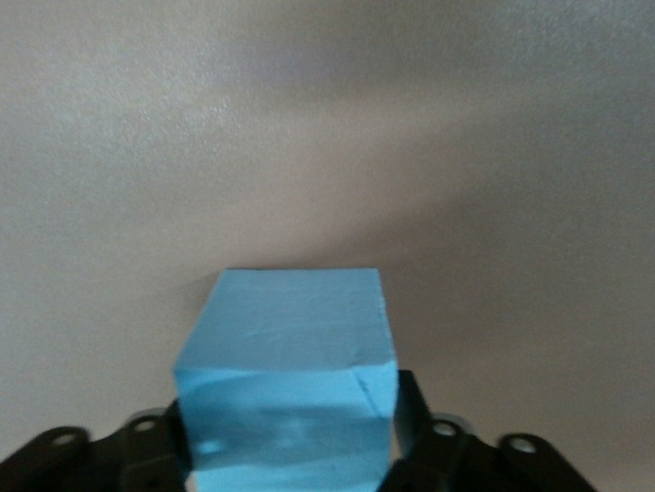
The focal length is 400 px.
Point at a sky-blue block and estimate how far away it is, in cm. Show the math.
Location: (285, 371)
Endpoints: (176, 380), (396, 380)
Size in pixels = 396 - 176 = 220 px
Actual size ~ 5.8 cm
Distance from the camera = focal length * actual size / size in pixels = 400 * 5.8 / 220 = 10.5 cm
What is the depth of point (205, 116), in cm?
13.1
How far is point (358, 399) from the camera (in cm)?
10.5
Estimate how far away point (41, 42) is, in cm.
12.3
